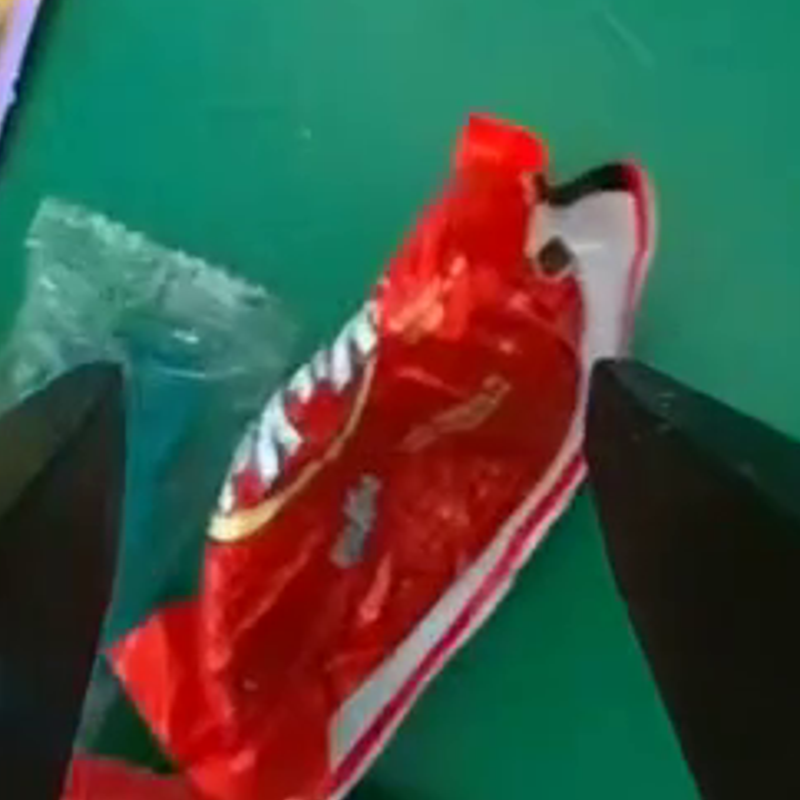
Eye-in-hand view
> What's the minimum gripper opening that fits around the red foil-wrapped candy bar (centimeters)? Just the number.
3.4
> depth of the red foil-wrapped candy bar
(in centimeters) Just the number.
11.9
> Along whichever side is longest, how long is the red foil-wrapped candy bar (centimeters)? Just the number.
8.7
